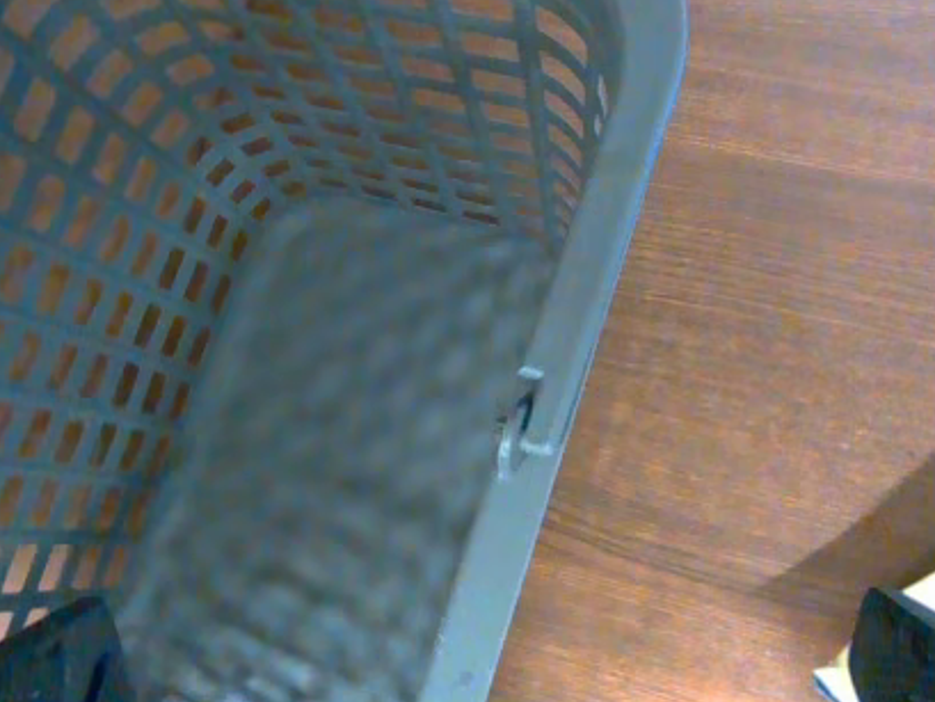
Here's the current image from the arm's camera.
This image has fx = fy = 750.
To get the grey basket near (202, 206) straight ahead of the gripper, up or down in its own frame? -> down
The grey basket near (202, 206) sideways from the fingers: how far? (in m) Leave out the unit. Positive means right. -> -0.178
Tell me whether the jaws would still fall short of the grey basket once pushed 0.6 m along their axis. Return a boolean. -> False
